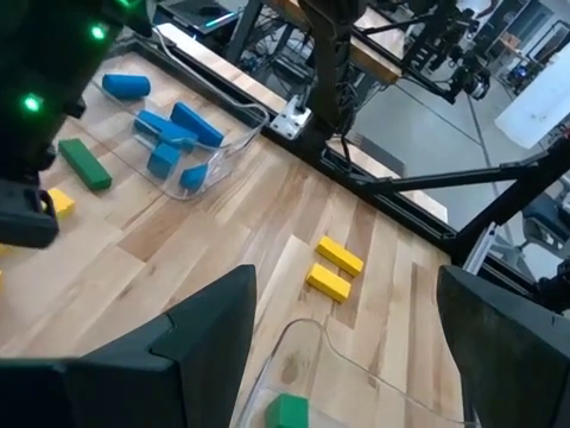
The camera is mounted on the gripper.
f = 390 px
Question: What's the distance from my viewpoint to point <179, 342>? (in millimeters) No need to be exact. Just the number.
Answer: 64

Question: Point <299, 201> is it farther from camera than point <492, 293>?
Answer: yes

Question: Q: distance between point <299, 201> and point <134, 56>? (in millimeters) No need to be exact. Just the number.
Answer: 392

